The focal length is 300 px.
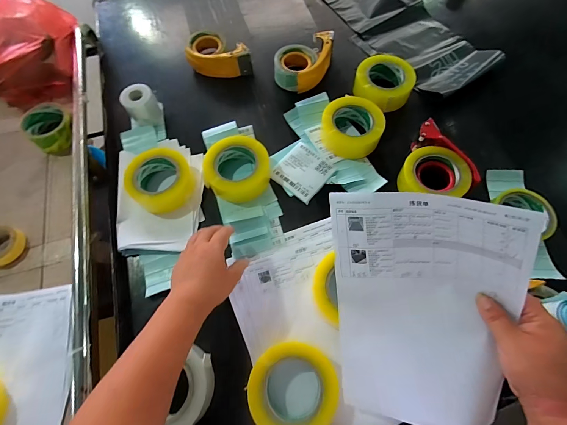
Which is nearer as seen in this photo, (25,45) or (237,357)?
(237,357)

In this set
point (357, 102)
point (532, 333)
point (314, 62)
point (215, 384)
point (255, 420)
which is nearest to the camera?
point (532, 333)

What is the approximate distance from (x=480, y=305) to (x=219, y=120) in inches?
24.35

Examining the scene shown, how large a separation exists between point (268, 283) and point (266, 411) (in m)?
0.20

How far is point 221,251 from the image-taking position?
1.421 ft

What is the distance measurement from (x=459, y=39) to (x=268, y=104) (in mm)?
571

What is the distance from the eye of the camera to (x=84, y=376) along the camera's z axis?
0.43 meters

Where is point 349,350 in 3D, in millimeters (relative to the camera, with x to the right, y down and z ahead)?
(110, 231, 505)

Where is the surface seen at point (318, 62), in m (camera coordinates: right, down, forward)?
(0.083, -0.355, 0.714)

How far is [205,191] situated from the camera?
64.0 cm

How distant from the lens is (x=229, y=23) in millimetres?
855

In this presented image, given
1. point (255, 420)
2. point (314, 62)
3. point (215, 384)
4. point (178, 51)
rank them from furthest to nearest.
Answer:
1. point (178, 51)
2. point (314, 62)
3. point (215, 384)
4. point (255, 420)

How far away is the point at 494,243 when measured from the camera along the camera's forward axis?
0.32m

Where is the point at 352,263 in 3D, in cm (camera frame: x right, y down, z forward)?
(9.3, 6.9, 41.0)

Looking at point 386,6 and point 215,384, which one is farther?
point 386,6

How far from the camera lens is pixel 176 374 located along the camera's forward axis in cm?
35.4

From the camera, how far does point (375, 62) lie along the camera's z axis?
2.360 feet

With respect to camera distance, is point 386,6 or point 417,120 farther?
point 386,6

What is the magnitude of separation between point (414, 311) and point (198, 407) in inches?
13.85

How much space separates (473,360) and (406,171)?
0.34 metres

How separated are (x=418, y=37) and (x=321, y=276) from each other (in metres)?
0.75

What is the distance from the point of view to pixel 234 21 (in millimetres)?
862

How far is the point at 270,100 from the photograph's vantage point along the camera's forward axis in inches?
28.92
